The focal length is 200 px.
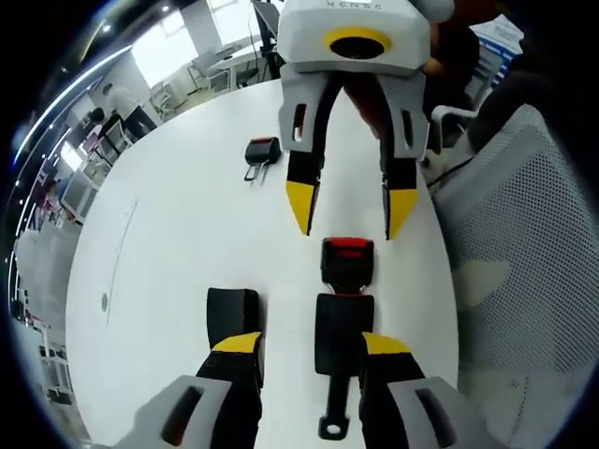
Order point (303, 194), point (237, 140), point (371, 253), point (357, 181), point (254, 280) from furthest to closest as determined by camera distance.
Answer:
point (237, 140), point (357, 181), point (254, 280), point (371, 253), point (303, 194)

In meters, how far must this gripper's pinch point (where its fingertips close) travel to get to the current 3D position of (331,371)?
0.062

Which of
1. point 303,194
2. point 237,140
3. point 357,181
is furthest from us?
point 237,140

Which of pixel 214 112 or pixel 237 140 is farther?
pixel 214 112

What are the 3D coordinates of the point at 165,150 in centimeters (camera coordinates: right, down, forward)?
(-40.2, -24.7, 40.3)

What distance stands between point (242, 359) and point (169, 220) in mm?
303

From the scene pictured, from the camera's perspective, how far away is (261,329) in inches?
7.41

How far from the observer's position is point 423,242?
0.663ft

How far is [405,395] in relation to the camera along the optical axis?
0.043 metres

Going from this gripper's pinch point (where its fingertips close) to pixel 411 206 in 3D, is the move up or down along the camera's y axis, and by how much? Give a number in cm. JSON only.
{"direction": "up", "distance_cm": 8.2}

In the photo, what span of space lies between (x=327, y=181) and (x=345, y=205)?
0.045 metres

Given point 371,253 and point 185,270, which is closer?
point 371,253

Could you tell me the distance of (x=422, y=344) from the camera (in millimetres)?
157

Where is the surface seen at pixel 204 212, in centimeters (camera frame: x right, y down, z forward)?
(-15.9, -3.9, 26.8)

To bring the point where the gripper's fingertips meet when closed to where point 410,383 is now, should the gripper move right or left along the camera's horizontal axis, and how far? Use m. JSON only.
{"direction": "right", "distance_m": 0.031}

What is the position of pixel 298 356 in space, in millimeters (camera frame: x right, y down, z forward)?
(-12, 117, 172)

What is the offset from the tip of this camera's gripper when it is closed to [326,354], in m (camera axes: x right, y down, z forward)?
(0.010, 0.038, 0.030)

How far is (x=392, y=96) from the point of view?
0.092 metres

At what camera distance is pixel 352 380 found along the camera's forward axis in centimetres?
15.4

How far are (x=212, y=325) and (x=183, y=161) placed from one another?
360mm

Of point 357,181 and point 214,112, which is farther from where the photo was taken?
point 214,112

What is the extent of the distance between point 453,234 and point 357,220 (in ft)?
0.407

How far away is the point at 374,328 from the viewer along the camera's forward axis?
17.3 centimetres

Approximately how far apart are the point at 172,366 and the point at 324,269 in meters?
0.240

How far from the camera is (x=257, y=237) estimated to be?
0.236 metres

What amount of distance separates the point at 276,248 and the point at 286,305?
0.066 m

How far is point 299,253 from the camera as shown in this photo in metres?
0.219
